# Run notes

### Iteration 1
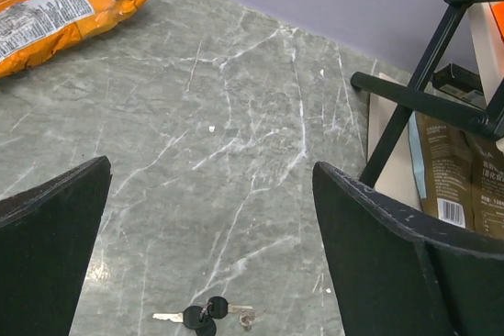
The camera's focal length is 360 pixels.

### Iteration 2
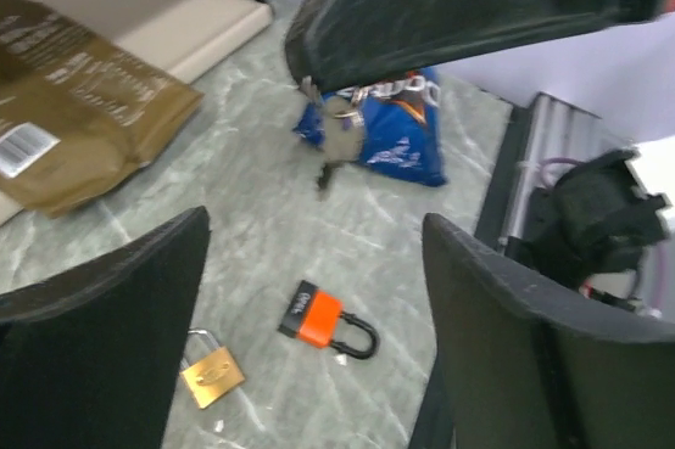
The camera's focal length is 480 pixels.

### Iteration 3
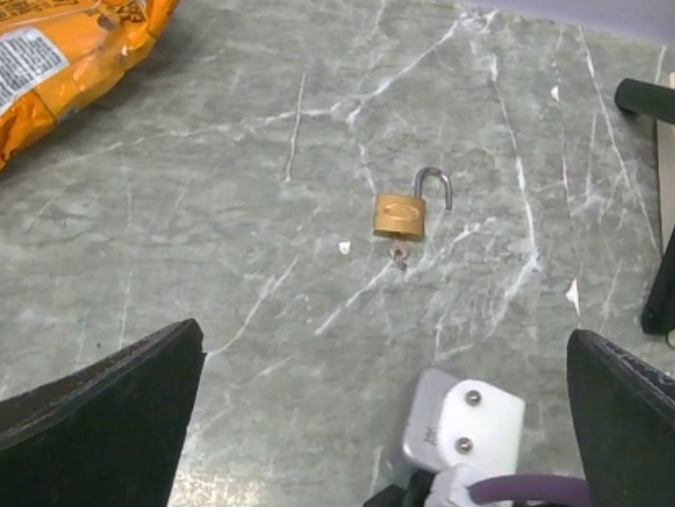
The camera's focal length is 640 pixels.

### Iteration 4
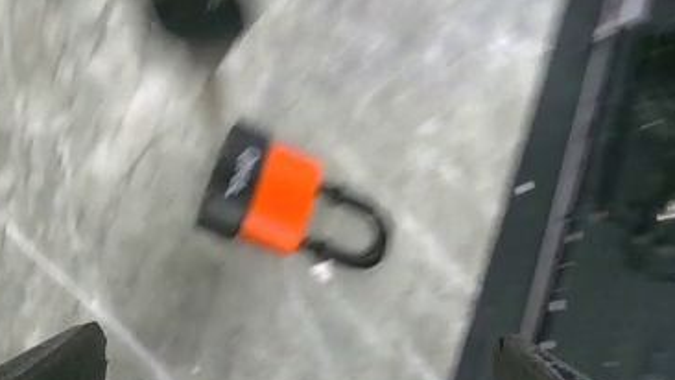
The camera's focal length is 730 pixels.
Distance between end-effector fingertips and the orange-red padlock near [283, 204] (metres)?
0.151

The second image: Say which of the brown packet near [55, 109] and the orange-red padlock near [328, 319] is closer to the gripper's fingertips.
orange-red padlock

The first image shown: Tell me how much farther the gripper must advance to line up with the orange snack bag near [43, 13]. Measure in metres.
0.290

